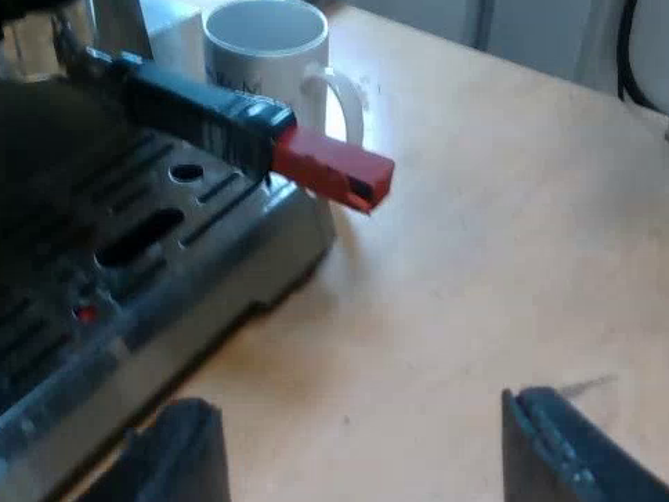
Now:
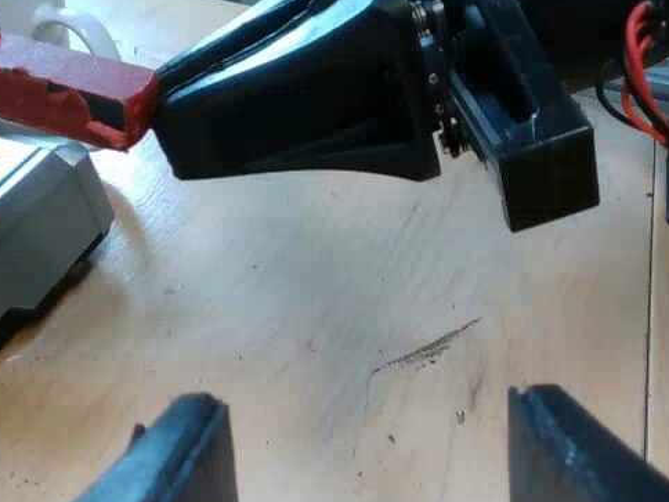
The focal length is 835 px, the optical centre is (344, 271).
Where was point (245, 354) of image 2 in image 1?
[417, 366]
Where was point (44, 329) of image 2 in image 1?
[272, 318]
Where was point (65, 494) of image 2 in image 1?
[270, 444]
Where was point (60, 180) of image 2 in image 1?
[303, 210]
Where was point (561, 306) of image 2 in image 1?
out of view
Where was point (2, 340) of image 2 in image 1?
[243, 321]
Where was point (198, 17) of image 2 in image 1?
[437, 59]
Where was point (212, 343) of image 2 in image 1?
[393, 352]
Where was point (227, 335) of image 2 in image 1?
[406, 348]
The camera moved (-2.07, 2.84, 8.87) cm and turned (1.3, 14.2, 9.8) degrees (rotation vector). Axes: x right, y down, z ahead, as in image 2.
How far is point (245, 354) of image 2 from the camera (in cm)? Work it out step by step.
Match in image 1: (417, 366)
Lens distortion: small
Corrected for the turn = (417, 366) rotated by (-1.3, -14.2, -9.8) degrees = (227, 390)
Parallax in y = 390 - 354 = 36 px
Pixels from centre = 390 - 271 = 119 px
Depth = (focal length * move down - pixels from centre * move ahead) / parallax = (835 * 2.84 - 119 * 8.87) / 36 = (2371.4 - 1055.53) / 36 = 1315.87 / 36 = 36.6 cm
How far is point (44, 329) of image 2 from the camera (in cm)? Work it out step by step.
Match in image 1: (272, 318)
Lens distortion: small
Corrected for the turn = (272, 318) rotated by (-1.3, -14.2, -9.8) degrees = (67, 371)
Parallax in y = 371 - 329 = 42 px
Pixels from centre = 371 - 271 = 100 px
Depth = (focal length * move down - pixels from centre * move ahead) / parallax = (835 * 2.84 - 100 * 8.87) / 42 = (2371.4 - 887) / 42 = 1484.4 / 42 = 35.3 cm
